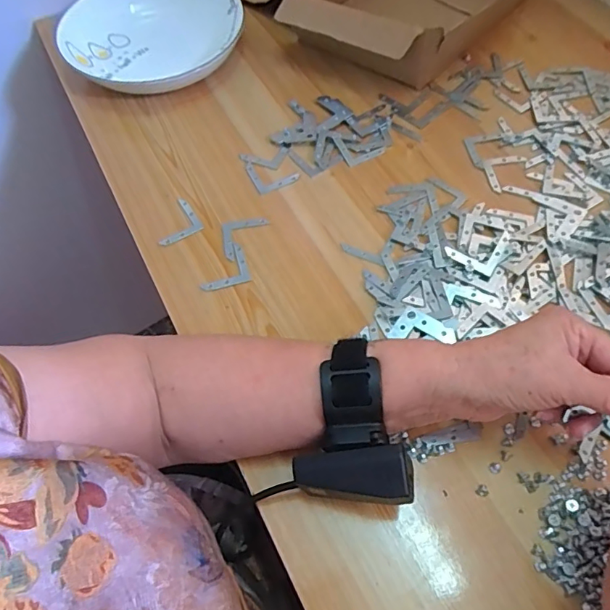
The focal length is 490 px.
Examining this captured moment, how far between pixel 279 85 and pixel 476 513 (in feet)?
1.509

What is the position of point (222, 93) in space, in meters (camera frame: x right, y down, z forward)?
(-0.088, -0.226, 0.542)

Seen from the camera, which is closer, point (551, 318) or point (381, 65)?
point (551, 318)

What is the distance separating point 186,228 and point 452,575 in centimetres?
34.2

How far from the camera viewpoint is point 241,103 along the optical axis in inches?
20.91

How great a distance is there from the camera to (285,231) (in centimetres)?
44.1

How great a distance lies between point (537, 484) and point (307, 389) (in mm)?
168

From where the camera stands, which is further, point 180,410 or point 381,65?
point 381,65

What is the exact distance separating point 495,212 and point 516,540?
0.270 metres

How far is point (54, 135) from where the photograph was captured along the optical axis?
2.318 feet

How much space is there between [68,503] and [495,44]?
0.629m

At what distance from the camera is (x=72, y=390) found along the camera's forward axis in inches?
10.20

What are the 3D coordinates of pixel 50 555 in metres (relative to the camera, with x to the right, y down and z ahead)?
(-0.090, 0.089, 0.169)

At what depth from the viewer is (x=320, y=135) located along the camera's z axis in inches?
19.74

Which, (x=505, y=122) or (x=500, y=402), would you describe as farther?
(x=505, y=122)

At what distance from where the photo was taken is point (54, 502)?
0.181 metres

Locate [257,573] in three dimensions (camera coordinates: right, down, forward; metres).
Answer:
(-0.040, 0.227, 0.400)

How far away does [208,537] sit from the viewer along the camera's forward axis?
0.736 ft

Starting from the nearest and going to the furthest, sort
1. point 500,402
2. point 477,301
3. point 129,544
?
point 129,544 < point 500,402 < point 477,301

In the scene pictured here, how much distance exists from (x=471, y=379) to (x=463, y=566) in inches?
4.88

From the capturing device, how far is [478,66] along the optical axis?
1.829 feet

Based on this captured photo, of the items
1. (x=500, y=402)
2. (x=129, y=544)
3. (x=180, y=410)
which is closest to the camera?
(x=129, y=544)

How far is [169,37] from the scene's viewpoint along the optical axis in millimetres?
605
